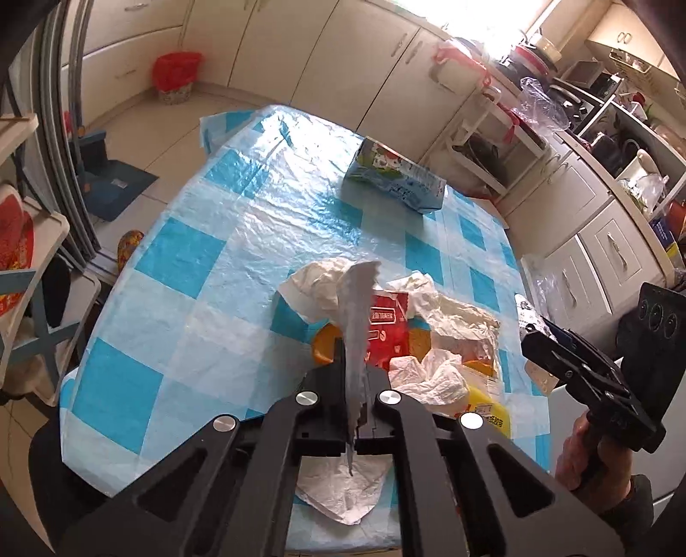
Input: Could you estimate how far the blue-checked tablecloth at (180, 274) is from the camera?
A. 26.3 in B. 13.1 in C. 6.5 in D. 53.0 in
Output: C
Input: Where along the depth axis is pixel (266, 299), counting from the camera?
A. 24.4 in B. 7.4 in C. 13.4 in
Output: B
Input: Compare pixel (315, 318) with pixel (292, 121): which one is closer to the camera?
A. pixel (315, 318) B. pixel (292, 121)
Output: A
Input: What's the depth to pixel (244, 372)?
A. 11.7 in B. 3.1 in C. 22.8 in D. 6.0 in
Output: D
Input: Pixel (550, 271) or pixel (201, 99), farther from camera?
A. pixel (550, 271) B. pixel (201, 99)
Output: B
Input: Pixel (181, 275) is how far from the camera?
A. 12.2 in B. 3.4 in C. 1.8 in D. 6.5 in
Output: D
Input: How far is pixel (292, 121) to the blue-checked tablecloth at (180, 274)?
A. 2.1 in B. 6.3 in C. 11.1 in D. 3.6 in
Output: C
